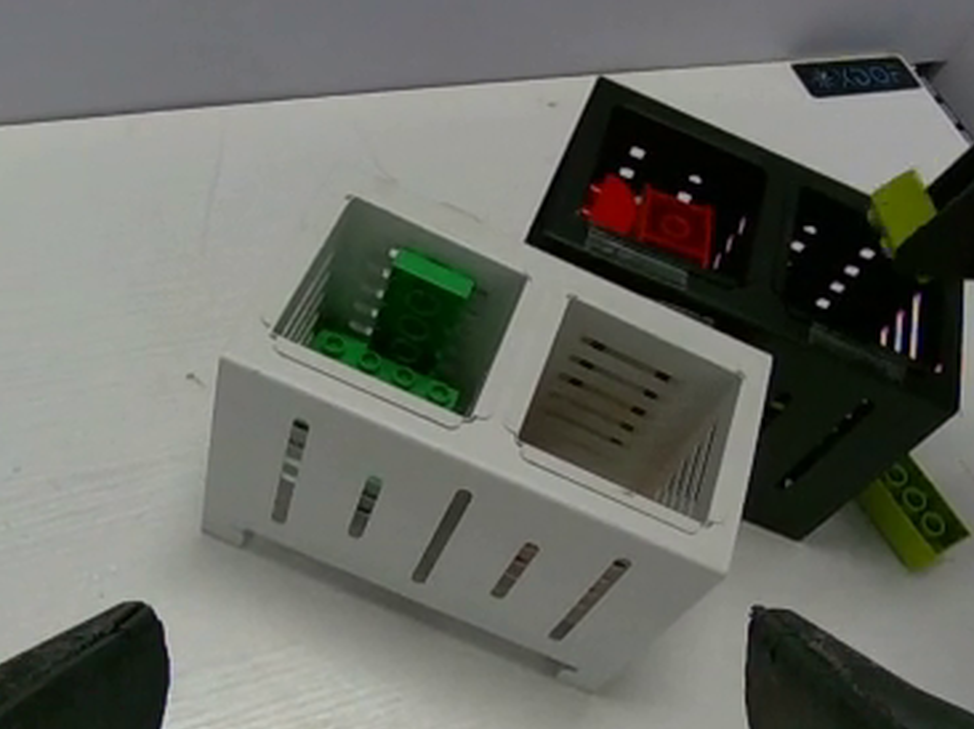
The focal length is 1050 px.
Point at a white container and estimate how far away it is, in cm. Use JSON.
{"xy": [557, 514], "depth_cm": 36.4}
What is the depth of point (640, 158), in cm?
48.1
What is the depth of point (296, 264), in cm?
37.2
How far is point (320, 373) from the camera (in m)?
0.354
